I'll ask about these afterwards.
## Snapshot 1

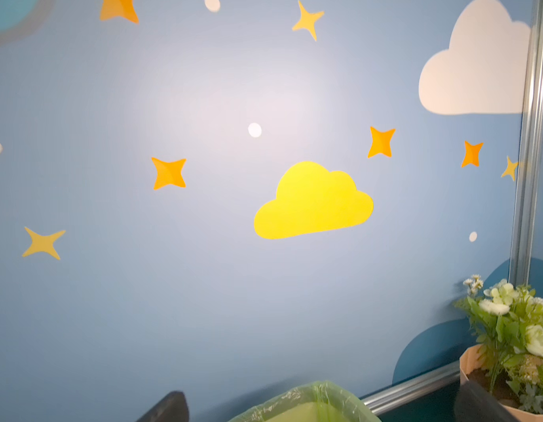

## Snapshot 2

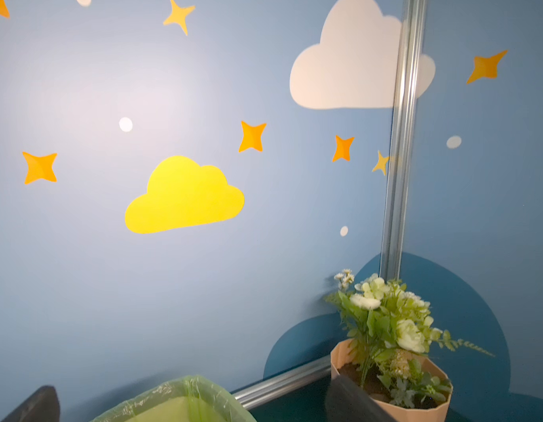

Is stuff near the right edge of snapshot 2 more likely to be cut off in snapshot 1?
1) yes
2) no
1) yes
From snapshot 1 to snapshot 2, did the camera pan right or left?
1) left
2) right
2) right
